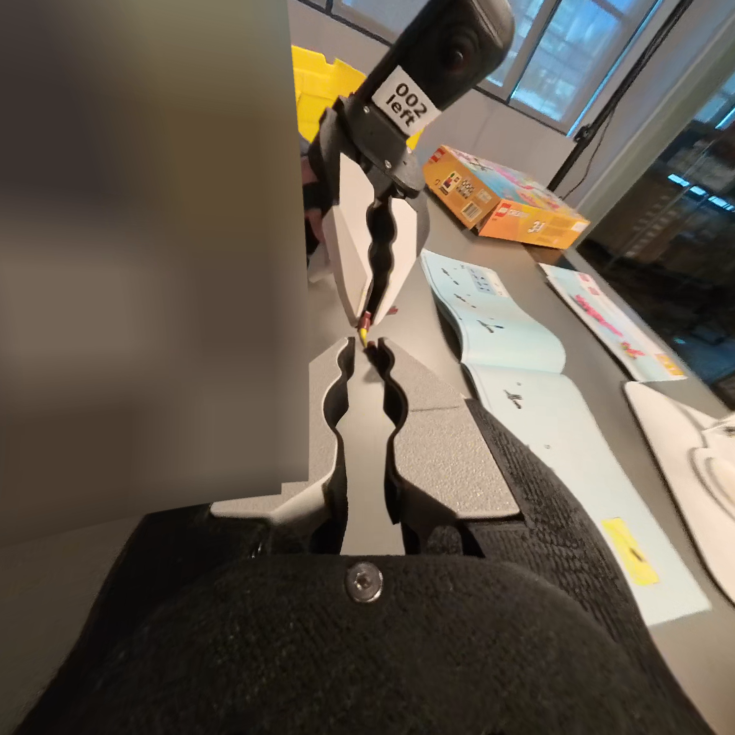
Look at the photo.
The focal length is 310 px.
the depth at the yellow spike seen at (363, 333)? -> Somewhere near 15.6 centimetres.
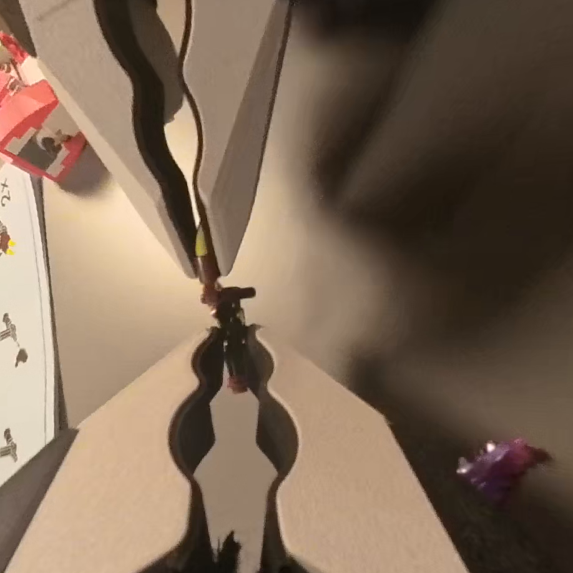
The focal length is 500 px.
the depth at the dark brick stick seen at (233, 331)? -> Somewhere near 14.0 centimetres.
